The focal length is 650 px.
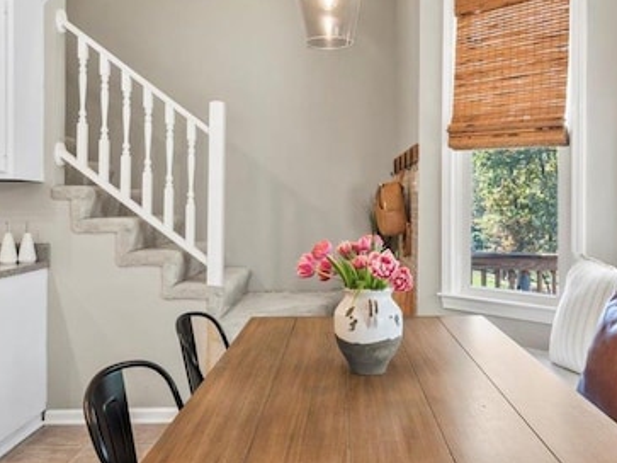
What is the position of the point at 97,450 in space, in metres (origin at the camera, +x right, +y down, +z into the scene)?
(-0.43, 0.44, 1.37)

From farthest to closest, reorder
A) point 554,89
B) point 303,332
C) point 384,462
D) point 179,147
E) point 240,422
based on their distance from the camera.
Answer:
point 179,147, point 554,89, point 303,332, point 240,422, point 384,462

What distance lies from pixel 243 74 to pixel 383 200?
150cm

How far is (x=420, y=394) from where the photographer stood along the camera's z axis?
63.7 inches

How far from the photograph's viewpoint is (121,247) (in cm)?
382

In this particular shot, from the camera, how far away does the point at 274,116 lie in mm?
4807

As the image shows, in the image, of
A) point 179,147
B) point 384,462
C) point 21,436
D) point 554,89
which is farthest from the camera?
point 179,147

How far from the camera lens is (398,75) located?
4.65m

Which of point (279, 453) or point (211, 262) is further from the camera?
point (211, 262)

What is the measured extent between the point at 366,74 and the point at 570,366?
285 cm

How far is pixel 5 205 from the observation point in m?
3.85

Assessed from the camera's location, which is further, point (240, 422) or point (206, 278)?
point (206, 278)

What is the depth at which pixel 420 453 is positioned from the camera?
1.23 m

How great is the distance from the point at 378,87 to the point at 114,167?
2008 millimetres

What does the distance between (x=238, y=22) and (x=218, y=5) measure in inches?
7.5

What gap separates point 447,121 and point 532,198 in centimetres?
62

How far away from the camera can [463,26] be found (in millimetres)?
3367

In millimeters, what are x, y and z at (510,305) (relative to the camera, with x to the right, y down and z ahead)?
(1015, 369, 3233)

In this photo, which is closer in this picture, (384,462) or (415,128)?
(384,462)

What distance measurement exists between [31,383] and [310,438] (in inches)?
112

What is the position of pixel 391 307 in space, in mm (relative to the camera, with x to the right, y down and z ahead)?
(225, 203, 1752)

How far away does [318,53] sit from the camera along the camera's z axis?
4.75 metres

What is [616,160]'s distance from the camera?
287cm
